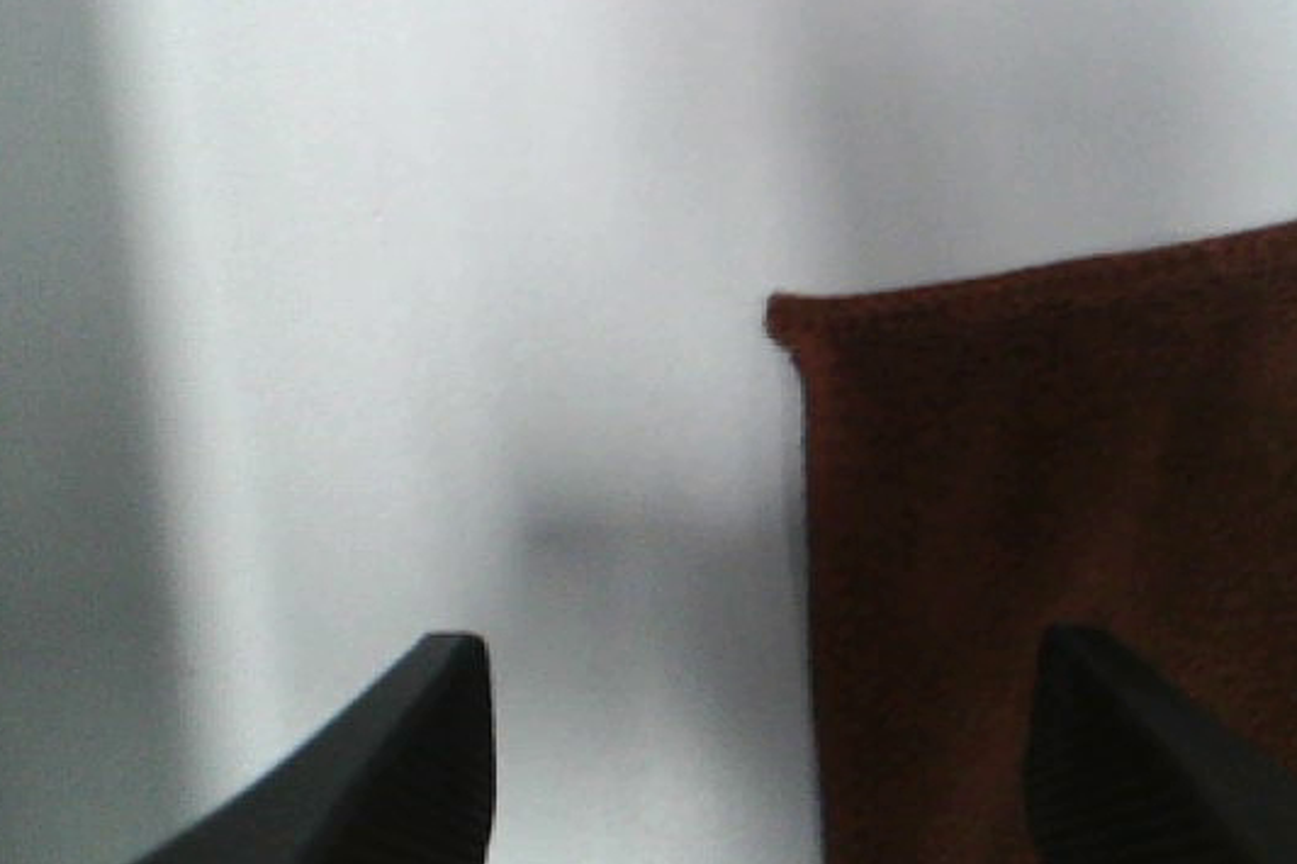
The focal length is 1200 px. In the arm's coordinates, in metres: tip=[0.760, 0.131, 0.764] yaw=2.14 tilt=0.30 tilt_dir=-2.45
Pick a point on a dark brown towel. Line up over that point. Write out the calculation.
Dark brown towel: pixel (1244, 453)
Where the gripper would land: (761, 629)
Gap right in the picture: about 0.061 m
Gap up in the picture: about 0.024 m
Picture right, in the arm's axes = (cos(yaw), sin(yaw)) = (cos(2.14), sin(2.14)) = (-0.539, 0.842)
Picture up, in the arm's axes = (-sin(yaw), cos(yaw)) = (-0.842, -0.539)
Move = gap right * picture right + gap up * picture up = 0.061 * (-0.539, 0.842) + 0.024 * (-0.842, -0.539) = (-0.053, 0.038) m
Target = tip + move = (0.760, 0.131) + (-0.053, 0.038) = (0.707, 0.169) m
Length of the move = sqrt((-0.053)^2 + 0.038^2) = 0.065 m
Lined up before moving (within 0.02 m)? 0.065 >= 0.02, so no
